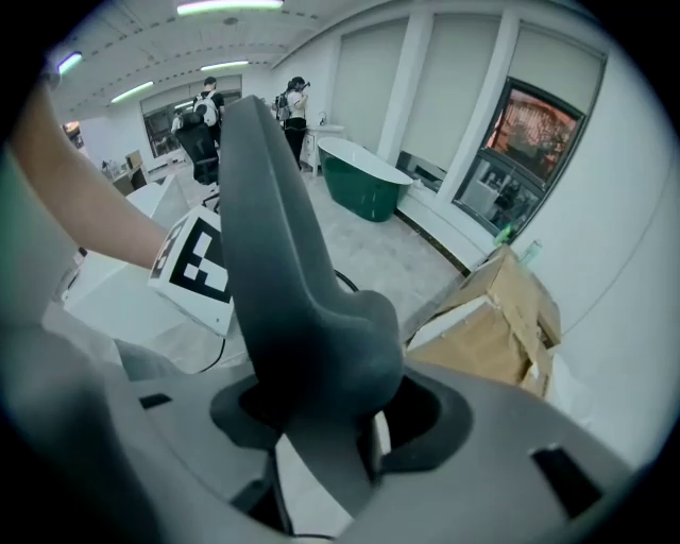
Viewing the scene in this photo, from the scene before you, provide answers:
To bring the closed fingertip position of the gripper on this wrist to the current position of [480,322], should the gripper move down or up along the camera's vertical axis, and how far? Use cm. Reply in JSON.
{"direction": "down", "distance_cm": 10.8}

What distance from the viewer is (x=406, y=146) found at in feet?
4.996

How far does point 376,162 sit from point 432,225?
0.974 meters

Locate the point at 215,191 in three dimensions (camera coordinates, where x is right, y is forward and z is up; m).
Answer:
(-1.469, 1.450, 0.971)

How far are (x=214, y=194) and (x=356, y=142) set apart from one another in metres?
2.071

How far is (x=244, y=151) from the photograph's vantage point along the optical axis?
5.7 centimetres

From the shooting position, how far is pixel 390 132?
4.773 ft

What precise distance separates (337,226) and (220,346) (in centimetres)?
139.7

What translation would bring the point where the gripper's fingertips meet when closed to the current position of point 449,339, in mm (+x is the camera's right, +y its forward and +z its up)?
(432, 428, -199)

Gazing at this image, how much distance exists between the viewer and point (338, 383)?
0.060 m

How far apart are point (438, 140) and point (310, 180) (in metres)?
1.821

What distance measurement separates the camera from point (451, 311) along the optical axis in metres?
0.539

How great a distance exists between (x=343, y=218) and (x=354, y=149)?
97.0 cm

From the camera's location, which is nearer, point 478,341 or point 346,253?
point 478,341

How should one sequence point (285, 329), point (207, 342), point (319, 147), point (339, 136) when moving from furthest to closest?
1. point (339, 136)
2. point (319, 147)
3. point (207, 342)
4. point (285, 329)

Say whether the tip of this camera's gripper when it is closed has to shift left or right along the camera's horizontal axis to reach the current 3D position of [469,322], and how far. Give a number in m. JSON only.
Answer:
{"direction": "right", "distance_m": 0.458}

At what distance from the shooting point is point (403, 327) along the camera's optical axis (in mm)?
1023

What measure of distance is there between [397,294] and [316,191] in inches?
68.11

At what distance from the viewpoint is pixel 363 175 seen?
1.357 meters

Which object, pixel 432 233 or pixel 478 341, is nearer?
pixel 478 341

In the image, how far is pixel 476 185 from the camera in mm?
1193

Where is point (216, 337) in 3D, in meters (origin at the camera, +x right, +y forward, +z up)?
(-0.761, 0.790, -0.377)

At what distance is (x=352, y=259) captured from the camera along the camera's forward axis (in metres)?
1.331

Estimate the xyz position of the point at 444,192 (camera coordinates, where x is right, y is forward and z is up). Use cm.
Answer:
(100.2, 130.2, 80.4)

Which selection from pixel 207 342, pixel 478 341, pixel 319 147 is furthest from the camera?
pixel 319 147

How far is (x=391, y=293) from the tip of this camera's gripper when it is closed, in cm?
114.1
